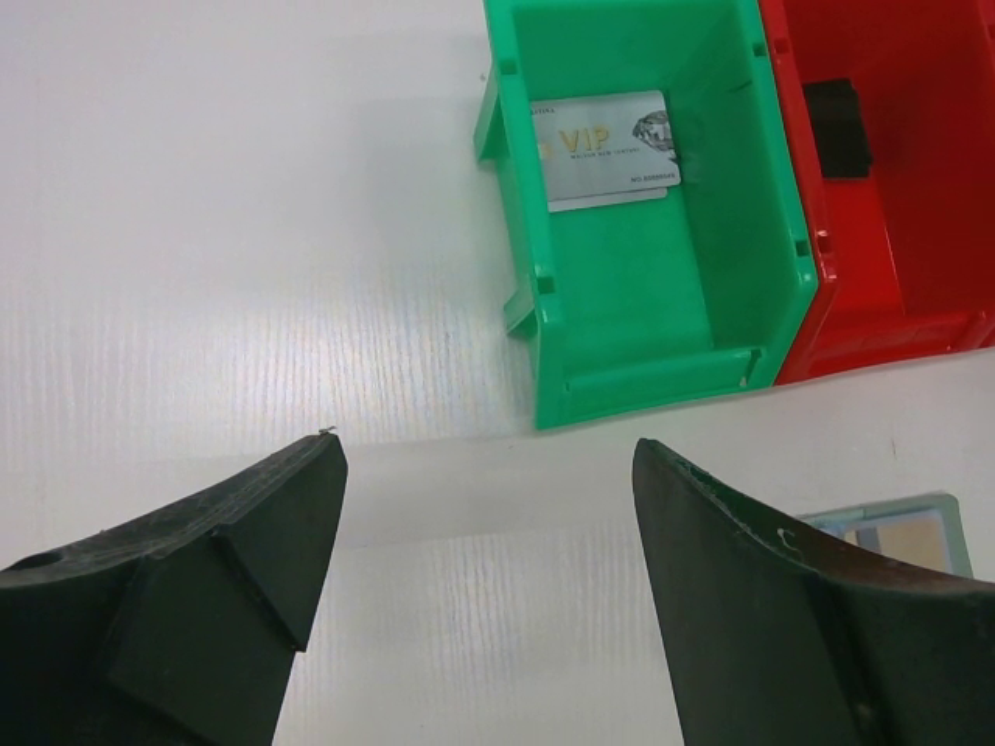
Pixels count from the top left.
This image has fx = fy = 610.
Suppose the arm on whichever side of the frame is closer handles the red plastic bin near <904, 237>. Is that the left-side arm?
no
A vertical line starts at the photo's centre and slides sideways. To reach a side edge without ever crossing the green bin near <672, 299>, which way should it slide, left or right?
left
